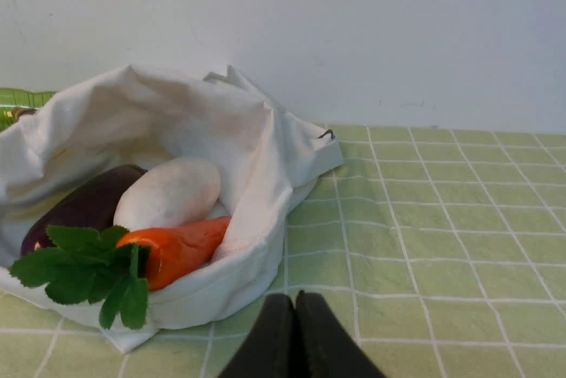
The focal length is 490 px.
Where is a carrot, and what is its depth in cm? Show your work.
Pixel: (183, 246)
Edge pixels: (172, 228), (180, 277)
Size in the image = sqrt((180 - 172)^2 + (277 - 228)^2) = 50 px
Physical size: about 3.2 cm
Distance from the camera = focal length * physical size / size in the image = 490 * 3.2 / 50 = 31.4 cm
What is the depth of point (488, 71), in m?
0.538
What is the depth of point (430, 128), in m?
0.585
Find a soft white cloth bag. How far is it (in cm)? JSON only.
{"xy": [137, 114], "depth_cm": 39.2}
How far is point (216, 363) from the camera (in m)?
0.303
